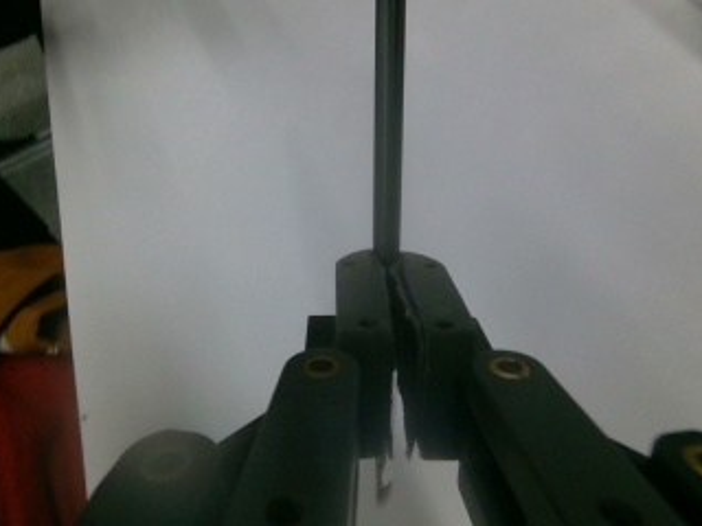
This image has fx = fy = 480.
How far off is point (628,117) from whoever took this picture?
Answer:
Point (628,117) sits about 0.212 metres away.
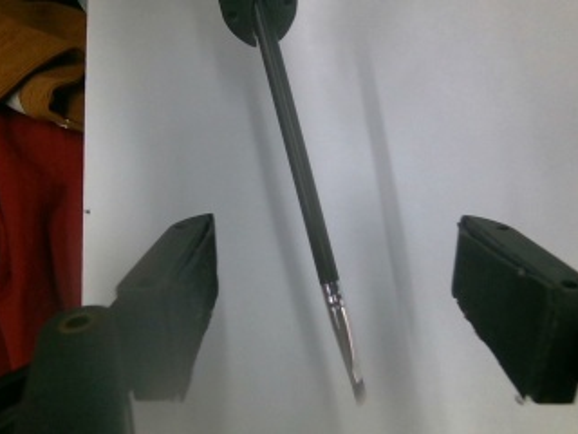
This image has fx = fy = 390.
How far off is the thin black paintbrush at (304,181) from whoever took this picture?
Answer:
The thin black paintbrush at (304,181) sits about 0.118 metres away.
